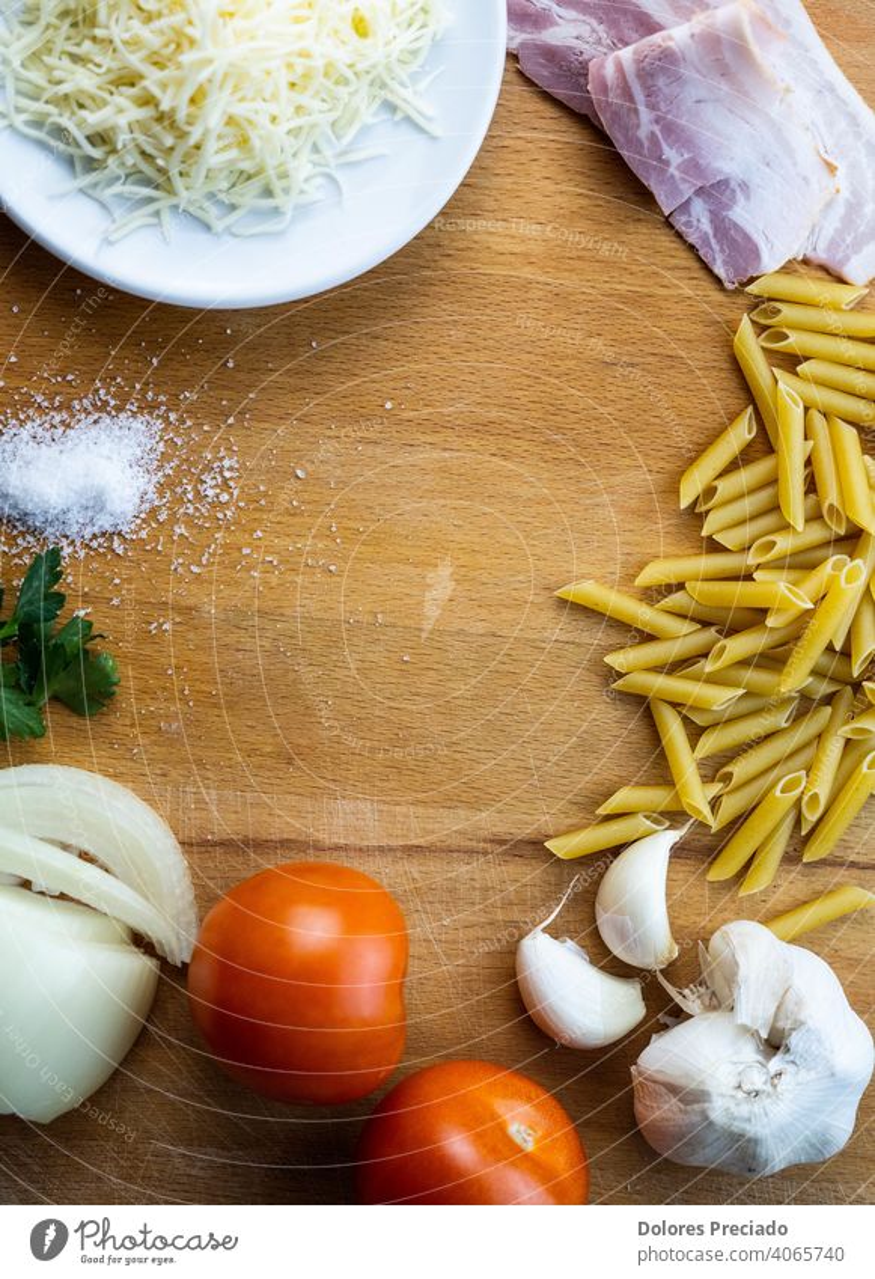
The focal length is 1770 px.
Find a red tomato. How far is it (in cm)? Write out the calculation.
Position in the image: (303, 982)
Edge pixels: (294, 865), (312, 1100)
Apparent size = sqrt((312 - 294)^2 + (1100 - 865)^2) = 236 px
Real size: about 7.0 cm
Distance from the camera = focal length * real size / apparent size = 1770 * 7.0 / 236 = 52.5 cm
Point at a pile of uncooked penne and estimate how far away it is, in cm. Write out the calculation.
Position in the image: (764, 612)
Edge pixels: (723, 879), (818, 282)
Apparent size = sqrt((818 - 723)^2 + (879 - 282)^2) = 605 px
Real size: about 19.1 cm
Distance from the camera = focal length * real size / apparent size = 1770 * 19.1 / 605 = 55.9 cm
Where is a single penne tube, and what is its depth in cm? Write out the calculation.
Position in the image: (791, 455)
Edge pixels: (788, 386), (794, 528)
Apparent size = sqrt((794 - 788)^2 + (528 - 386)^2) = 142 px
Real size: about 4.5 cm
Distance from the camera = focal length * real size / apparent size = 1770 * 4.5 / 142 = 56.1 cm
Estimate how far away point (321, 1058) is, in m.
0.521
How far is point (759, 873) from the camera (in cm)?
55.8
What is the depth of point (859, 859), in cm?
56.8
